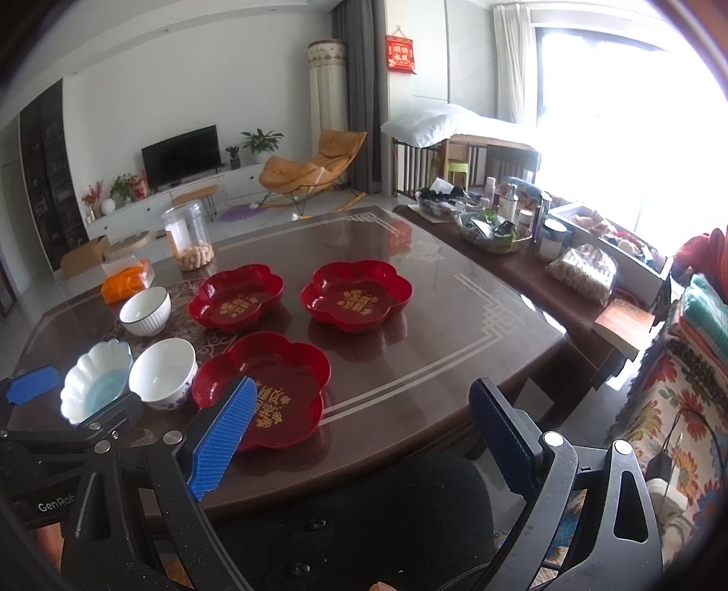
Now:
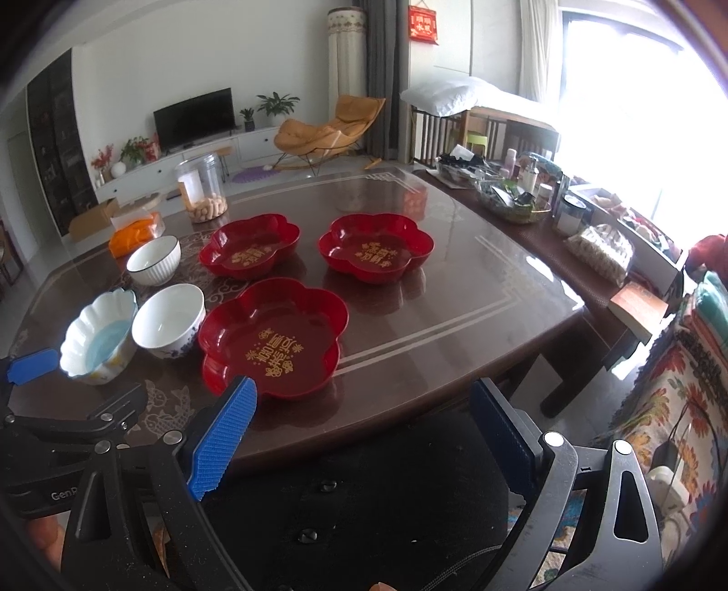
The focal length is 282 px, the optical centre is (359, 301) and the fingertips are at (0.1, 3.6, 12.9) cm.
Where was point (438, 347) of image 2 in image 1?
[420, 392]
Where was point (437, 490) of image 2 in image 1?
[419, 526]
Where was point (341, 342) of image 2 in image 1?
[327, 391]
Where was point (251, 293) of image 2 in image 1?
[239, 348]
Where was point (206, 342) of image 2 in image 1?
[199, 395]
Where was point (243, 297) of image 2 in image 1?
[231, 351]
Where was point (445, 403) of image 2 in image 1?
[427, 444]
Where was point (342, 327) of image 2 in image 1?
[325, 379]
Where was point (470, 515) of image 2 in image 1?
[451, 547]
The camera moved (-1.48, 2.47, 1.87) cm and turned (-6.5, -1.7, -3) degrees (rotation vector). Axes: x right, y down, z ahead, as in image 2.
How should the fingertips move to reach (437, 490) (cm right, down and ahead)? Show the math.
Same point in image 1: (419, 526)
Lens distortion: too large to triangulate
Depth ≈ 19.7 cm
Right of the camera ≈ 6.8 cm
Down from the camera ≈ 16.5 cm
Offset = (right, down, depth) − fingertips = (6.8, 16.5, 19.7) − (0.1, 3.6, 12.9) = (6.7, 12.9, 6.8) cm
Between the fingers? no
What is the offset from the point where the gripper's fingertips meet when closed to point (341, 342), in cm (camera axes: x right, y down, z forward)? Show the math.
Same point in image 1: (327, 391)
Lens distortion: too large to triangulate
Depth ≈ 33.7 cm
Right of the camera = (x − centre x) × depth ÷ focal length = (341 − 359) × 33.7 ÷ 282 = -2.2 cm
Down from the camera = (y − centre y) × depth ÷ focal length = (342 − 301) × 33.7 ÷ 282 = 4.9 cm
Offset = (right, down, depth) − fingertips = (-2.2, 4.9, 33.7) − (0.1, 3.6, 12.9) = (-2.3, 1.3, 20.8) cm
Between the fingers? no
